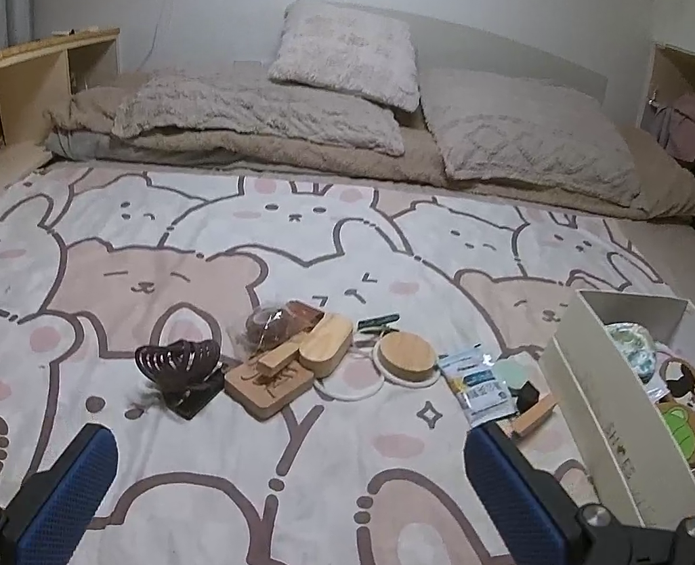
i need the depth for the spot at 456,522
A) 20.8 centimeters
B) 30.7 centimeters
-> B
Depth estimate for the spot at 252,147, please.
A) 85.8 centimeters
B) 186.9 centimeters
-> A
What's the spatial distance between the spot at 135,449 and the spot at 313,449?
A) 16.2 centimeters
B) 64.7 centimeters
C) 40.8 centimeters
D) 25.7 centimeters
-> A
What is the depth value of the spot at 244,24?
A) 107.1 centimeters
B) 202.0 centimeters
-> A
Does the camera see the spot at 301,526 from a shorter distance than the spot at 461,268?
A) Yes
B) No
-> A
